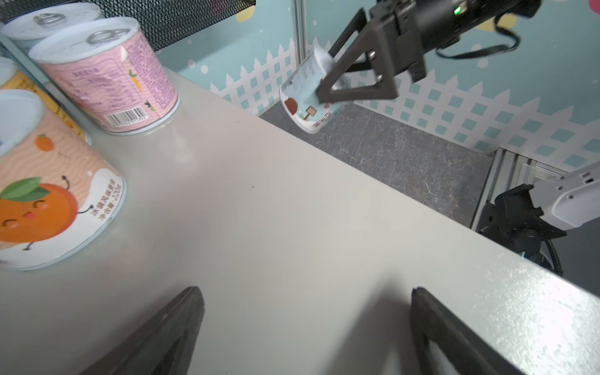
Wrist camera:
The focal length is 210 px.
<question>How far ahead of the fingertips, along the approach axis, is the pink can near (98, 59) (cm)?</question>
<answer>11.0 centimetres in the pointing direction.</answer>
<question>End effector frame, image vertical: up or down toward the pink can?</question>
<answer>Needs to go up.</answer>
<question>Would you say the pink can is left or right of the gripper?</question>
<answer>My answer: left.</answer>
